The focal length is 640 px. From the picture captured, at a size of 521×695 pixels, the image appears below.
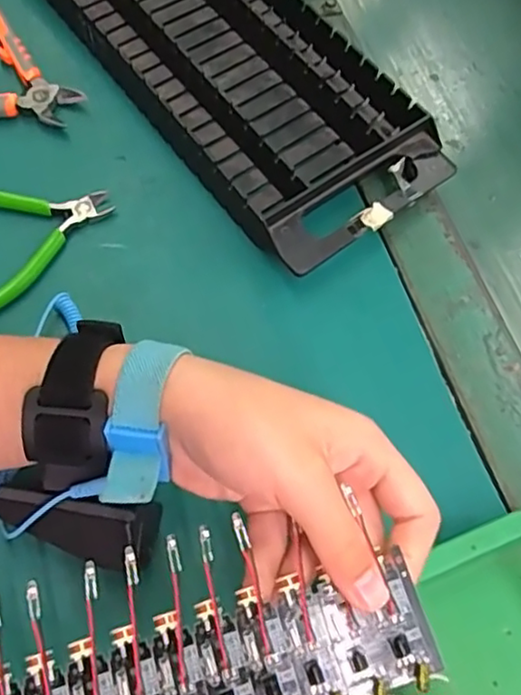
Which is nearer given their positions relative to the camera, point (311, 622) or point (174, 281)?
point (311, 622)

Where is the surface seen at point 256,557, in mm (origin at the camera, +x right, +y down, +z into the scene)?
(-2, 81, 263)

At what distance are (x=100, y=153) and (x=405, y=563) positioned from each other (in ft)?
0.974

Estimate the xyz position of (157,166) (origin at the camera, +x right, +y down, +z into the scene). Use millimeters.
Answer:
(-66, -116, 391)

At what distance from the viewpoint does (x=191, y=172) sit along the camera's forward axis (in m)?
0.390

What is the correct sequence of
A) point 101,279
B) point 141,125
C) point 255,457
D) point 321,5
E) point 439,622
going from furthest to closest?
1. point 321,5
2. point 141,125
3. point 101,279
4. point 439,622
5. point 255,457

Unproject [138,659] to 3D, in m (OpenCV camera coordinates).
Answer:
(-0.044, 0.110, 0.241)

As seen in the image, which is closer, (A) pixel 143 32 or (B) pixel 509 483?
(B) pixel 509 483

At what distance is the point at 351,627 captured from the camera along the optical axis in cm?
24.6

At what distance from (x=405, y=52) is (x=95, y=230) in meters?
0.542

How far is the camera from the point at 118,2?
0.423 m

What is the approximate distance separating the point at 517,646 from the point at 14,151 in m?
0.391

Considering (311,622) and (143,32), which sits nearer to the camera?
(311,622)

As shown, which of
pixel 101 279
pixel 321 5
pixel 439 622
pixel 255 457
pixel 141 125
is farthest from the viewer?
pixel 321 5

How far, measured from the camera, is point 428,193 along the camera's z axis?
393 mm

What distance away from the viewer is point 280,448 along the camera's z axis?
0.231 m

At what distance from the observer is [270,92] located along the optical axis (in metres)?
0.416

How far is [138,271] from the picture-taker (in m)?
0.364

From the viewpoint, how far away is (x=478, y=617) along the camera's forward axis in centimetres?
32.5

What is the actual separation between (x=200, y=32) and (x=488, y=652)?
407 mm

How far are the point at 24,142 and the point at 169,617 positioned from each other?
0.304 m

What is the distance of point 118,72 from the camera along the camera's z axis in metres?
0.404

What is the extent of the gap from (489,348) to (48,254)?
25.8 cm
